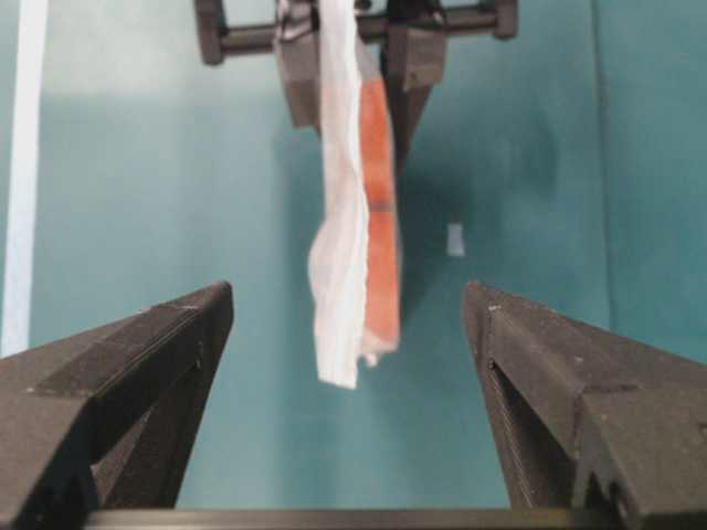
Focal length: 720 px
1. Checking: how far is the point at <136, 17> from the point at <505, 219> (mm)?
257mm
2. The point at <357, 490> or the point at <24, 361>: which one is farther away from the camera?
the point at <357, 490>
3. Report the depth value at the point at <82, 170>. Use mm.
432mm
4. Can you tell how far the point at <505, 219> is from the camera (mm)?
414mm
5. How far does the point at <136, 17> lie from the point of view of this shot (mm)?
442mm
